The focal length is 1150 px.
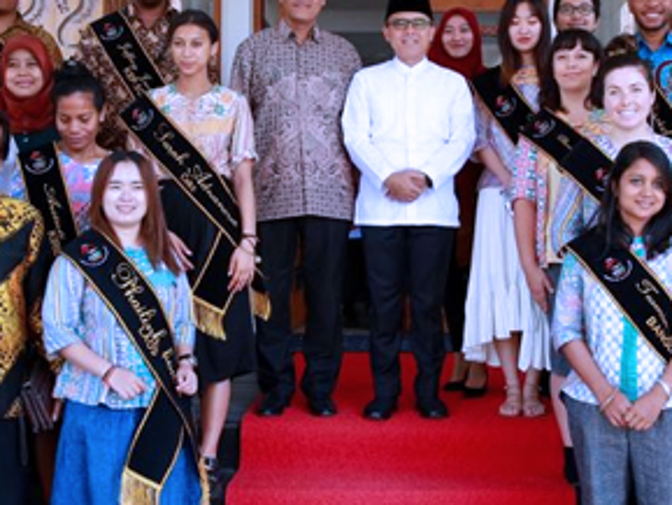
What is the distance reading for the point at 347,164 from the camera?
3888mm

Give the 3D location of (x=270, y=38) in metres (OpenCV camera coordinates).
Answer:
(-0.22, -0.73, 3.97)

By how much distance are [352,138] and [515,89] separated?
1.85ft

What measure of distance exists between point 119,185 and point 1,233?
0.33 meters

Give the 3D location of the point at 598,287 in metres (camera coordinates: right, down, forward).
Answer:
(0.66, 0.09, 2.84)

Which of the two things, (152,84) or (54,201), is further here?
(152,84)

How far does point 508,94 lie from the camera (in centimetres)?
380

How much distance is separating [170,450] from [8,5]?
6.65ft

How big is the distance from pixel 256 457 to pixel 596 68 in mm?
1633

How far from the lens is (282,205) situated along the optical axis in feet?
12.5

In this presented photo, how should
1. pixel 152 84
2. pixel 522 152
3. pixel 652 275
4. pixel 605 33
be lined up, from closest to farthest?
pixel 652 275 < pixel 522 152 < pixel 152 84 < pixel 605 33

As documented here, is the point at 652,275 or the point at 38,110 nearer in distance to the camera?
the point at 652,275

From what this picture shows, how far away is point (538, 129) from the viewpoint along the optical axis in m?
3.40

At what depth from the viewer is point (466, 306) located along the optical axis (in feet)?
13.0

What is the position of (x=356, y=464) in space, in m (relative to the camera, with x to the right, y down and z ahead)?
(0.07, 0.69, 3.70)

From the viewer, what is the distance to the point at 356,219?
3.84 m

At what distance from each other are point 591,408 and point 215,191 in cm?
133

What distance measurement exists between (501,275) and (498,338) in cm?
22

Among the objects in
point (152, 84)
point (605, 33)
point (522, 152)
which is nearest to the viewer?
point (522, 152)

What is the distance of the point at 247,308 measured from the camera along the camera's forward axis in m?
3.45

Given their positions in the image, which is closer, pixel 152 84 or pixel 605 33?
pixel 152 84

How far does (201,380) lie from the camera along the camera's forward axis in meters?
3.33

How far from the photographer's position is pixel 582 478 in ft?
9.59
